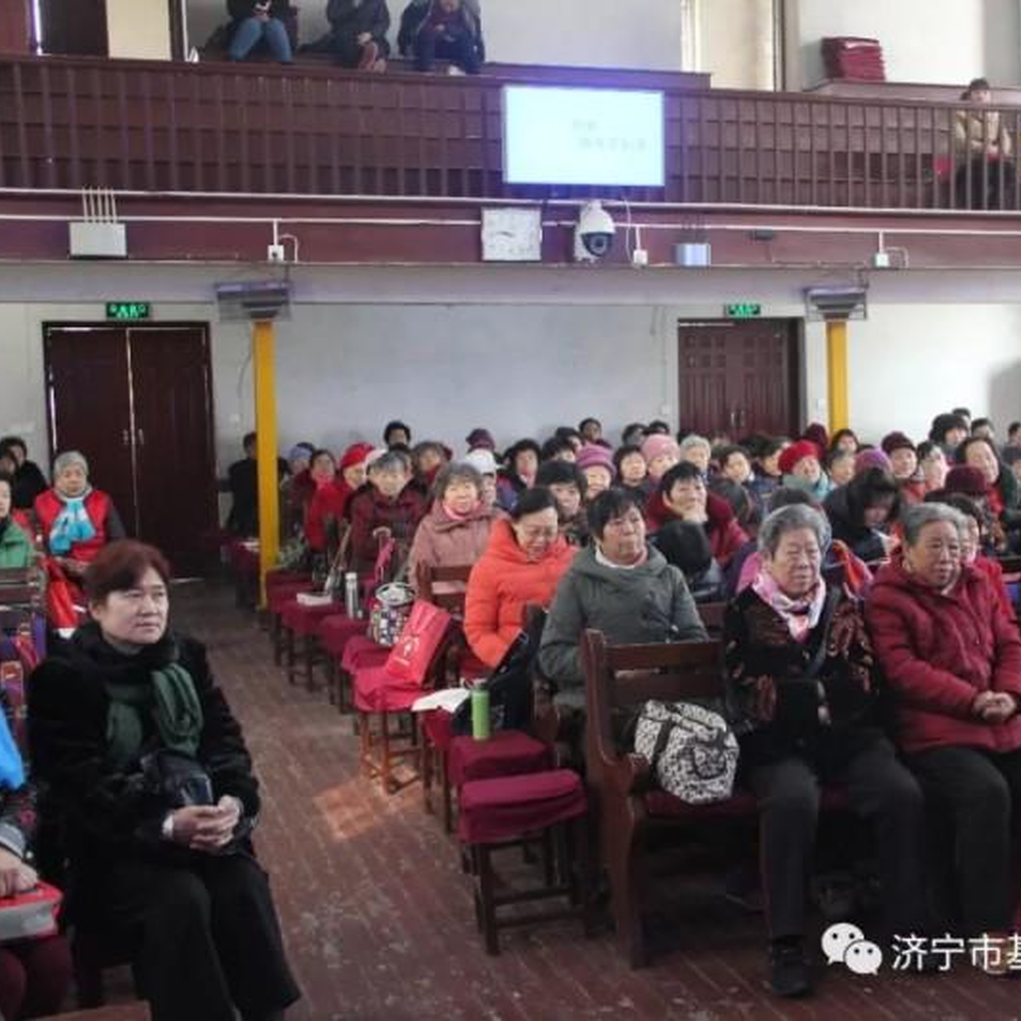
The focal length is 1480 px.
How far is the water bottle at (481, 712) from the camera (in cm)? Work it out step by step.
Endpoints: (479, 682), (483, 741)
Physical size ~ 18.5 cm
Size in the image = sqrt((483 - 479)**2 + (741 - 682)**2) = 59 px
Depth = focal length * physical size / size in the image = 1480 * 18.5 / 59 = 464.1 cm
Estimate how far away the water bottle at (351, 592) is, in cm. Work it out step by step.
Endpoints: (349, 571), (354, 619)
Physical size ~ 23.4 cm
Size in the image = sqrt((354 - 349)**2 + (619 - 571)**2) = 48 px
Depth = focal length * physical size / size in the image = 1480 * 23.4 / 48 = 721.5 cm
